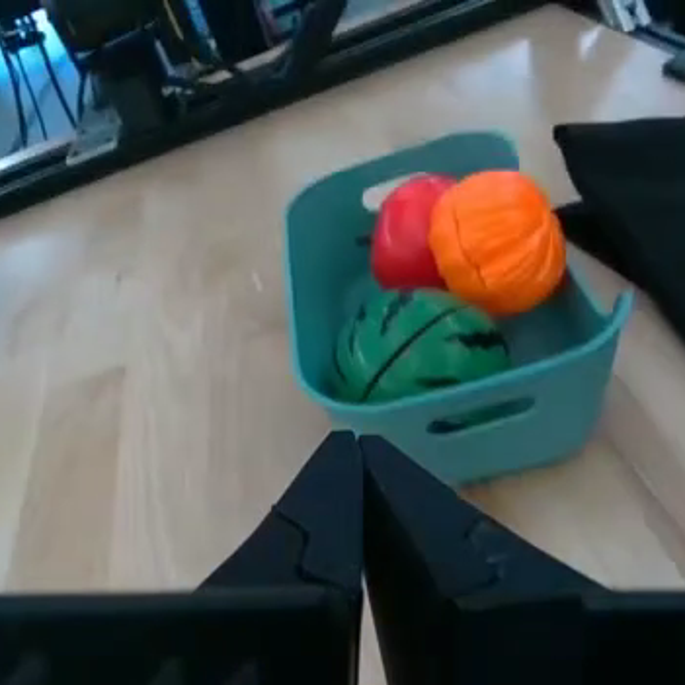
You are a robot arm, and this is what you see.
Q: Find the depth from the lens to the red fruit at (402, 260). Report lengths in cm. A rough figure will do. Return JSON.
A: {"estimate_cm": 26}
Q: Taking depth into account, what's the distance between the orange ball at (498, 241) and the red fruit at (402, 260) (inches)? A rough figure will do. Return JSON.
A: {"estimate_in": 2}
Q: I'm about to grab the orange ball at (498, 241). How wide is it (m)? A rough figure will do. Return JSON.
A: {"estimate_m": 0.04}
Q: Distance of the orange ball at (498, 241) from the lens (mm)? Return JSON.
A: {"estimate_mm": 211}
